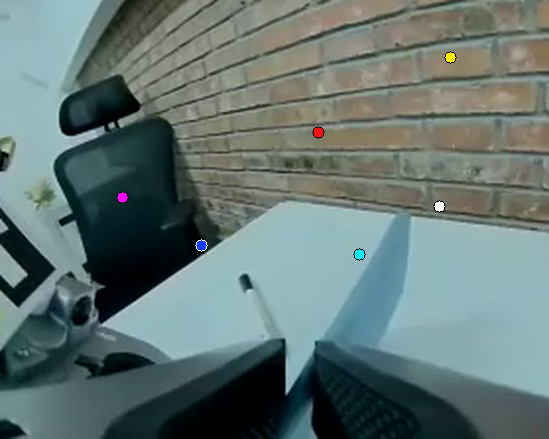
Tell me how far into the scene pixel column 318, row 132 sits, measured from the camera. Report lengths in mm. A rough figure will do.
Approximately 635 mm.
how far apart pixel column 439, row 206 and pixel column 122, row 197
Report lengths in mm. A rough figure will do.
Approximately 1080 mm.
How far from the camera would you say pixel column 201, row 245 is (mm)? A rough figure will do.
Approximately 957 mm.
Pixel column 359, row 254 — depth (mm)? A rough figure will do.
Approximately 392 mm.
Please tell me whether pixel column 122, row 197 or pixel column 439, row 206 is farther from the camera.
Pixel column 122, row 197.
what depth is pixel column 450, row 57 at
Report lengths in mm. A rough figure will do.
Approximately 374 mm.
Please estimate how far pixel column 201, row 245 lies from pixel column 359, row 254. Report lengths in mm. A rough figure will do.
Approximately 665 mm.
